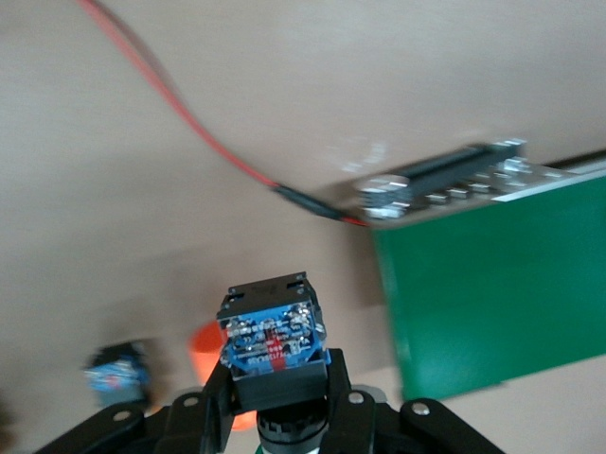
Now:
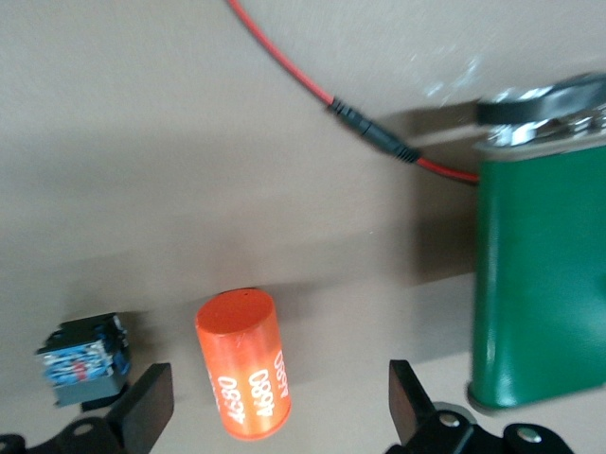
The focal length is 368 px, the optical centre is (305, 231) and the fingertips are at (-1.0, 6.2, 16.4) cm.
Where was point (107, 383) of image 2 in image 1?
[135, 391]
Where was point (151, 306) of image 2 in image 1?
[162, 334]
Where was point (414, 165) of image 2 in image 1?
[342, 221]
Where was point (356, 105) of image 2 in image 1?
[292, 184]
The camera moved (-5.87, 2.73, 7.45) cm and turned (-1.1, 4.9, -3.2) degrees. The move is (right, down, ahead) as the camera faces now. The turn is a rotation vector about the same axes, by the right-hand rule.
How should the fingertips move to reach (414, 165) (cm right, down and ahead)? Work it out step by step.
Match in image 1: (342, 221)
Lens distortion: small
With the camera's turn undone = (342, 221) rotated by (1.1, -4.9, 3.2) degrees = (311, 215)
Disparity in x = 311 − 414 = -103 px
Pixels from centre = 311 − 305 = 6 px
Depth = (focal length × move right − pixels from centre × move ahead) / disparity = (368 × (-5.87) − 6 × 7.45) / (-103) = (-2160.16 − 44.7) / (-103) = -2204.86 / (-103) = 21.4 cm
Right of the camera = (x − centre x) × depth / focal length = (414 − 305) × 21.4 / 368 = 6.3 cm
Down from the camera = (y − centre y) × depth / focal length = (165 − 231) × 21.4 / 368 = -3.8 cm
Offset = (right, down, depth) − fingertips = (6.3, -3.8, 21.4) − (-1.0, 6.2, 16.4) = (7.3, -10.0, 5.0) cm
If I closed now, would that point be between the fingertips? no
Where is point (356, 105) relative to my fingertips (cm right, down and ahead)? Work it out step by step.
Match in image 1: (292, 184)
Lens distortion: small
With the camera's turn undone = (292, 184) rotated by (1.1, -4.9, 3.2) degrees = (263, 175)
Disparity in x = 263 − 356 = -93 px
Pixels from centre = 263 − 305 = -42 px
Depth = (focal length × move right − pixels from centre × move ahead) / disparity = (368 × (-5.87) − (-42) × 7.45) / (-93) = (-2160.16 − (-312.9)) / (-93) = -1847.26 / (-93) = 19.9 cm
Right of the camera = (x − centre x) × depth / focal length = (356 − 305) × 19.9 / 368 = 2.8 cm
Down from the camera = (y − centre y) × depth / focal length = (105 − 231) × 19.9 / 368 = -6.8 cm
Offset = (right, down, depth) − fingertips = (2.8, -6.8, 19.9) − (-1.0, 6.2, 16.4) = (3.8, -13.0, 3.5) cm
If I closed now, would that point be between the fingertips? no
